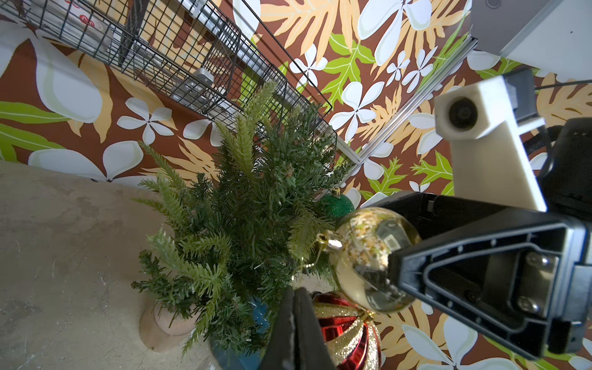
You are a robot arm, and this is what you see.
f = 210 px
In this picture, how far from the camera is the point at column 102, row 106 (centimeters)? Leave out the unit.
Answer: 37.6
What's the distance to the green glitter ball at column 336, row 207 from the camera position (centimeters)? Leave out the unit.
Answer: 28.1
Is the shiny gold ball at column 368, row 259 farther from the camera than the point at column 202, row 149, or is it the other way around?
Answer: point at column 202, row 149
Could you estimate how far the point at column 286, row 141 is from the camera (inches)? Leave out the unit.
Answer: 7.9
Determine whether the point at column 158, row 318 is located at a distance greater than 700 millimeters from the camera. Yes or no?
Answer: No.
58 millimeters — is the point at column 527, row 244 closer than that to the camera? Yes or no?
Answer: No.
